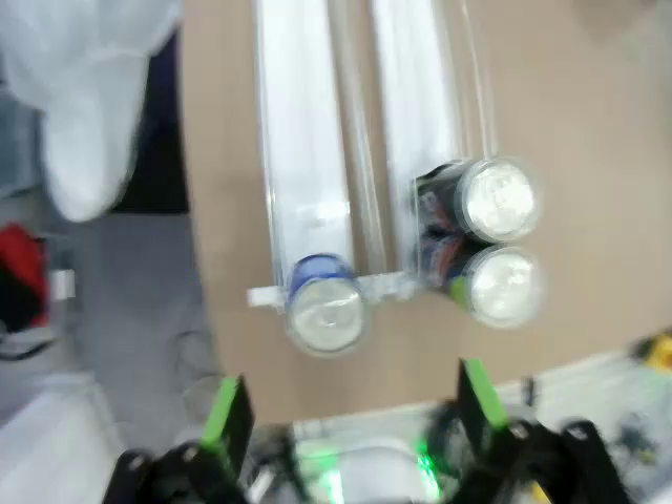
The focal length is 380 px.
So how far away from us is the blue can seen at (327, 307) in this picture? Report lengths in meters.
0.226 meters.
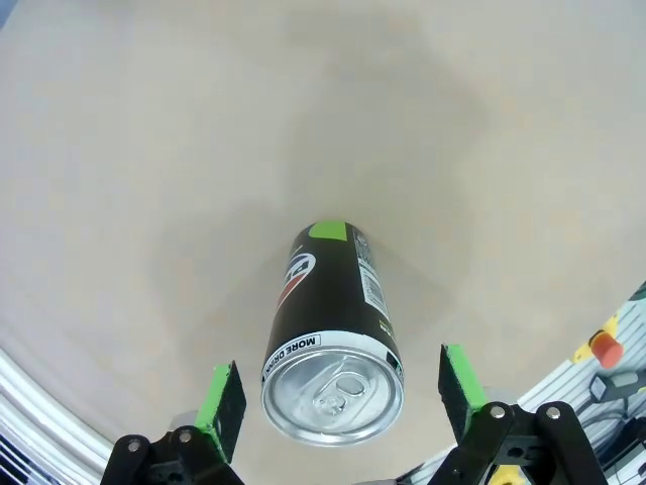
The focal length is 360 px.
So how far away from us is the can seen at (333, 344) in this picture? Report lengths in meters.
0.118 meters.
